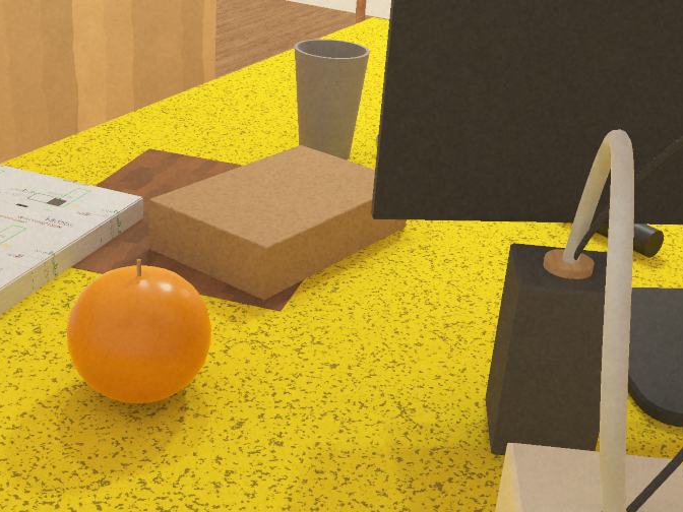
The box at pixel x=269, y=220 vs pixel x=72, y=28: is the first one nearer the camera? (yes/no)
Yes
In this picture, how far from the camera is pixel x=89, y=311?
56.3 centimeters
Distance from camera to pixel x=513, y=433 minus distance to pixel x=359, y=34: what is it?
-91.0 centimeters
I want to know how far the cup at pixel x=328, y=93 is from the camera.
94.7 centimeters
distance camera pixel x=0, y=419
57.3 centimeters
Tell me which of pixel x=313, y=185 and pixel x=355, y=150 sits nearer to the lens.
Pixel x=313, y=185
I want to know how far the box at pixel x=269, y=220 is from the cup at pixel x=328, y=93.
24.3 centimeters
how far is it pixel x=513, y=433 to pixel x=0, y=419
29.4 centimeters
